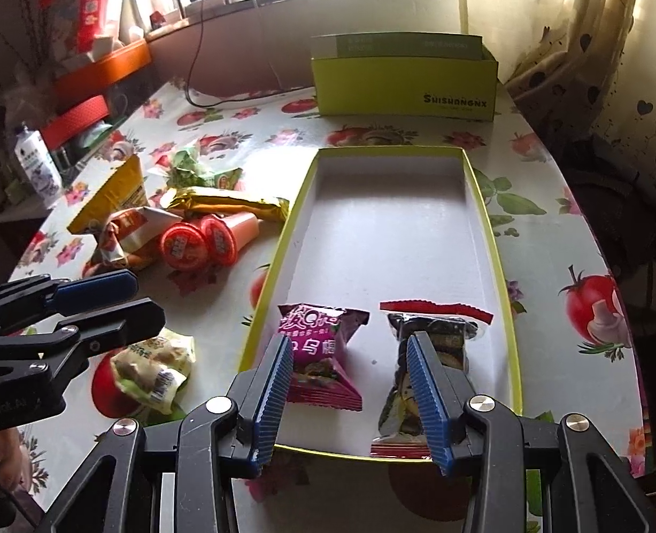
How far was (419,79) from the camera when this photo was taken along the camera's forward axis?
400 millimetres

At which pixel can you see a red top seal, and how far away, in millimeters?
[437,309], 182 millimeters

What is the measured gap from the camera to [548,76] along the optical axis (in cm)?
46.3

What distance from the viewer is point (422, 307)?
0.185 meters

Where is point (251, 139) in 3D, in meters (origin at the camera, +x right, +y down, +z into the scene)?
(-0.118, -0.190, 0.461)

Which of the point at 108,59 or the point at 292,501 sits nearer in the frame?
the point at 292,501

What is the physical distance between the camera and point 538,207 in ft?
0.899

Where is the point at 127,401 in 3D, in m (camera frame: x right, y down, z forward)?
(-0.157, 0.105, 0.205)

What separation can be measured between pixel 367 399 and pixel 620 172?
0.708 meters

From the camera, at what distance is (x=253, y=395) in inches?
3.41

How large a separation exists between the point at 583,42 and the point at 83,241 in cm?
90.2

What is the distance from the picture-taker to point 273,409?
0.089m

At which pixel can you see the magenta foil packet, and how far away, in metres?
(320, 347), 0.175 metres

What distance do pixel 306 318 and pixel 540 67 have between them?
65.4cm

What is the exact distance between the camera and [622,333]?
6.63 inches

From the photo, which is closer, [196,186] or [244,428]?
[244,428]

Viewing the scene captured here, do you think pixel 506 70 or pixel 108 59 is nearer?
pixel 506 70

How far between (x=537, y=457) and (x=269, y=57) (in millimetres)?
859

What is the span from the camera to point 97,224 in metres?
0.272
